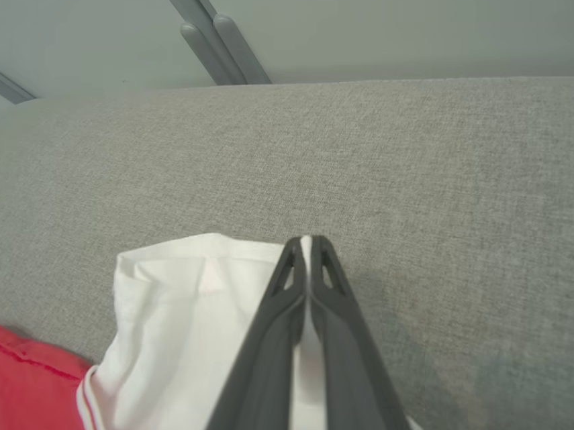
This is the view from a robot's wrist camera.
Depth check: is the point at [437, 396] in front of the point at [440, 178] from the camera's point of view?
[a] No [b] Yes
[b] Yes

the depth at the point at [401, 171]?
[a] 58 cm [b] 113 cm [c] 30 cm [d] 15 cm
[d] 15 cm

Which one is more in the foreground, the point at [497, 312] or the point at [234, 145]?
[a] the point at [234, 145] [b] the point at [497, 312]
[b] the point at [497, 312]

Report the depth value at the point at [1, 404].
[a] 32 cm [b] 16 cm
[b] 16 cm

